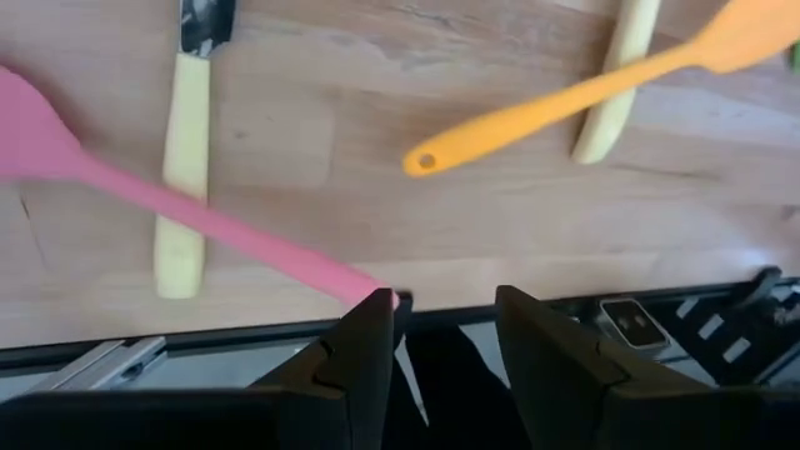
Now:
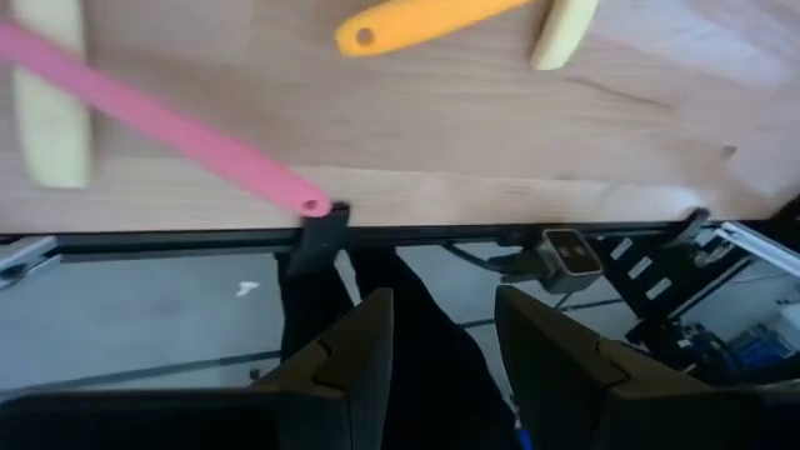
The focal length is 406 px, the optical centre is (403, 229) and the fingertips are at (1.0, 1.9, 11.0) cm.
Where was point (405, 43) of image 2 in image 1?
[461, 161]
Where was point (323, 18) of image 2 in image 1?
[391, 142]
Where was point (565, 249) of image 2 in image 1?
[624, 320]
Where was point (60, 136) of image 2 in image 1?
[182, 258]
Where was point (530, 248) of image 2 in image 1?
[587, 320]
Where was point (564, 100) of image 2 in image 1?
[608, 184]
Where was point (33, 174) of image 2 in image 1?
[159, 289]
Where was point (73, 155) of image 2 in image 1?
[190, 272]
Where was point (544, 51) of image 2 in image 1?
[585, 148]
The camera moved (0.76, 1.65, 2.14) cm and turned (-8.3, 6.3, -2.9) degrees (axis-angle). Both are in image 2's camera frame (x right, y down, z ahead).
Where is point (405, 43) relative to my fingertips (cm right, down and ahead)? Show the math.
Match in image 1: (461, 161)
Lens distortion: small
Corrected for the turn = (461, 161) rotated by (8.3, -6.3, 2.9) degrees = (422, 102)
Disparity in y = 102 - 43 = 59 px
Pixels from centre = 102 - 229 = -127 px
Depth = (focal length * move down - pixels from centre * move ahead) / disparity = (406 * 1.65 - (-127) * 2.14) / 59 = (669.9 - (-271.78)) / 59 = 941.68 / 59 = 16.0 cm
Right of the camera = (x - centre x) * depth / focal length = (405 - 403) * 16.0 / 406 = 0.1 cm
Down from the camera = (y - centre y) * depth / focal length = (43 - 229) * 16.0 / 406 = -7.3 cm
From the fingertips = (right, down, depth) - fingertips = (0.1, -7.3, 16.0) - (1.0, 1.9, 11.0) = (-0.9, -9.2, 5.0) cm
Would closing now pinch that exact spot? no
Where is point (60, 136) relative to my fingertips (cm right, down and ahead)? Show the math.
Match in image 1: (182, 258)
Lens distortion: small
Corrected for the turn = (182, 258) rotated by (8.3, -6.3, 2.9) degrees = (120, 186)
Disparity in x = 120 - 60 = 60 px
Pixels from centre = 120 - 403 = -283 px
Depth = (focal length * move right - pixels from centre * move ahead) / disparity = (406 * 0.76 - (-283) * 2.14) / 60 = (308.56 - (-605.62)) / 60 = 914.18 / 60 = 15.2 cm
Right of the camera: about -13.0 cm
Down from the camera: about -3.5 cm
From the fingertips = (right, down, depth) - fingertips = (-13.0, -3.5, 15.2) - (1.0, 1.9, 11.0) = (-14.0, -5.4, 4.2) cm
Would closing now pinch that exact spot? no
